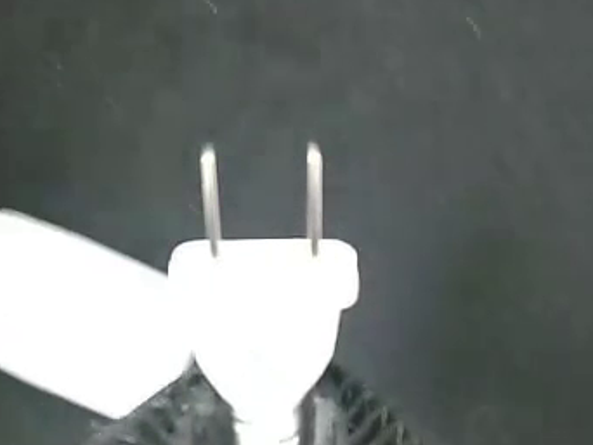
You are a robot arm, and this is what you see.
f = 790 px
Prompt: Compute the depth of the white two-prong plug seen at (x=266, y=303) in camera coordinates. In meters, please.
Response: The depth is 0.109 m.

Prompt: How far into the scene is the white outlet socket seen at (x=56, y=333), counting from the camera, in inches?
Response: Roughly 6.6 in.

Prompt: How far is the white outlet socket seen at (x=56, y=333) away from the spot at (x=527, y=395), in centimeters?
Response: 11.6 cm

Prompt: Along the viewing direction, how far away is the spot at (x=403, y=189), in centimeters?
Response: 19.5 cm from the camera.

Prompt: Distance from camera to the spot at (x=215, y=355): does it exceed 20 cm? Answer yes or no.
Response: no

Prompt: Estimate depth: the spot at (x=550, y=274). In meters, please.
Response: Maybe 0.198 m.

